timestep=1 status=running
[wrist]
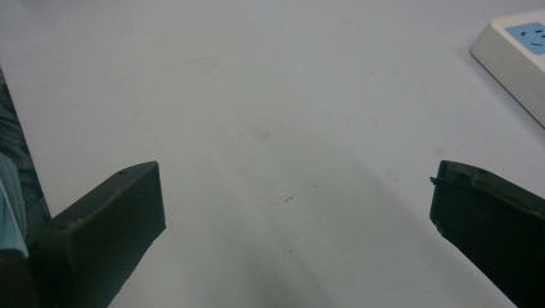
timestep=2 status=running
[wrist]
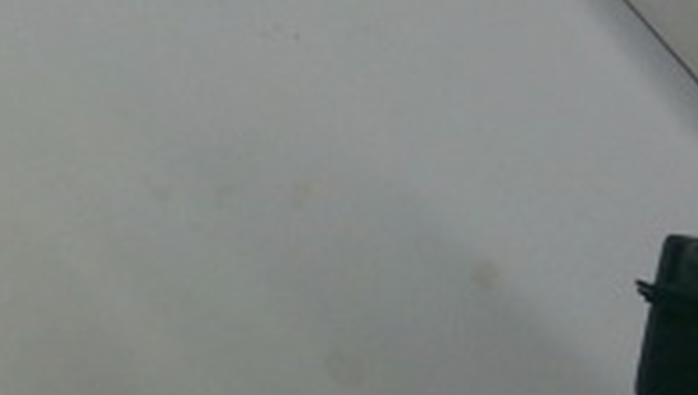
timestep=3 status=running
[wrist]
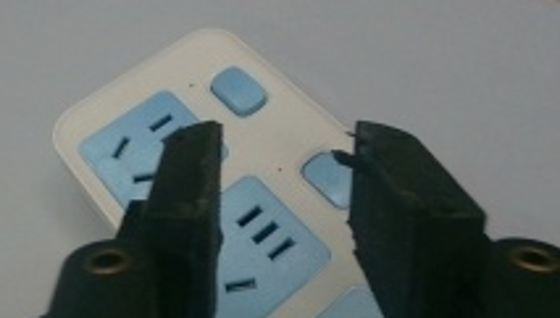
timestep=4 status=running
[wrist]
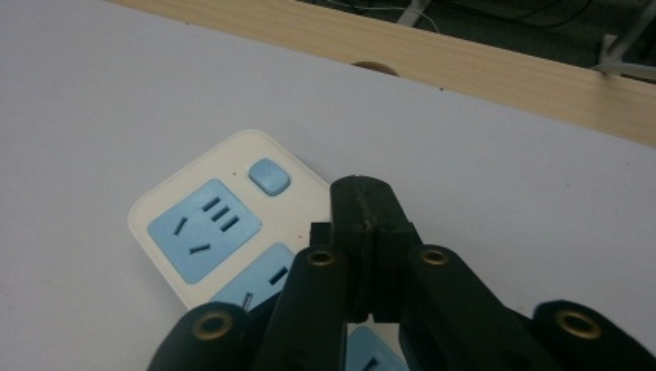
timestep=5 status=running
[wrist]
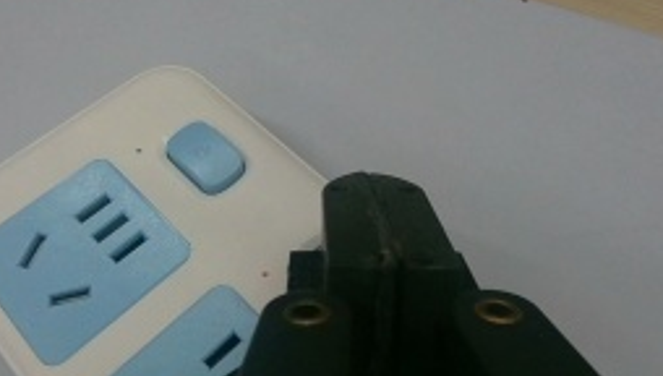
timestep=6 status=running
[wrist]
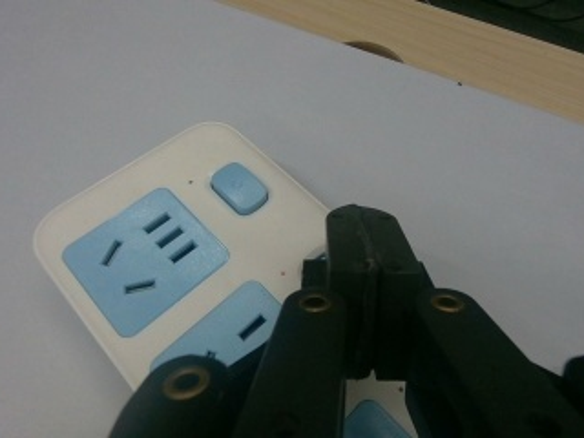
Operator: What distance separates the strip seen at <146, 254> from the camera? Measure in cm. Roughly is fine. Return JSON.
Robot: {"result_cm": 11}
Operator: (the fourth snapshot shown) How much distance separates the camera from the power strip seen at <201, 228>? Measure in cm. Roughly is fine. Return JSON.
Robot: {"result_cm": 13}
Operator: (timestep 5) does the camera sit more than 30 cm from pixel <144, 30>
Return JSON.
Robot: {"result": false}
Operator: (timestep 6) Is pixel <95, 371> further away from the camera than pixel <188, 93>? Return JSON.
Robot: {"result": false}
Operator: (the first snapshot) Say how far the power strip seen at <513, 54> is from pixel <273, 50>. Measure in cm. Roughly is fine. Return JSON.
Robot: {"result_cm": 19}
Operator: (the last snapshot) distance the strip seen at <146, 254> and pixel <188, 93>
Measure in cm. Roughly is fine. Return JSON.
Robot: {"result_cm": 10}
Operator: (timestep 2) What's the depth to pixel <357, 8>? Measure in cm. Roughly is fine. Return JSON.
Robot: {"result_cm": 23}
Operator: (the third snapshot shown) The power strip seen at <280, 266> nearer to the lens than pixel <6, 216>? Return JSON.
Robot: {"result": true}
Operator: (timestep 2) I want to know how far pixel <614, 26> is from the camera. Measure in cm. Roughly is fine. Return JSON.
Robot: {"result_cm": 25}
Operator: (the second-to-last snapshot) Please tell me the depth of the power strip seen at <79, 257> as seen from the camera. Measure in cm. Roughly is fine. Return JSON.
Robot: {"result_cm": 11}
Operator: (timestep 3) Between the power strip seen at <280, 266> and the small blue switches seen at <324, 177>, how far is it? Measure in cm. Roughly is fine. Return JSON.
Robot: {"result_cm": 3}
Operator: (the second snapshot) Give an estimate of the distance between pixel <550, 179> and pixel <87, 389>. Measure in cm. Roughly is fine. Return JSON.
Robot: {"result_cm": 13}
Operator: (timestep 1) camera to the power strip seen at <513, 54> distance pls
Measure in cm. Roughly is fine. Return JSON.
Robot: {"result_cm": 21}
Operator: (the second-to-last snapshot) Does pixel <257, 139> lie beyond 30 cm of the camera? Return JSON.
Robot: {"result": false}
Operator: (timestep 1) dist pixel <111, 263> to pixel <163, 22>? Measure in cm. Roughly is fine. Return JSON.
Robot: {"result_cm": 26}
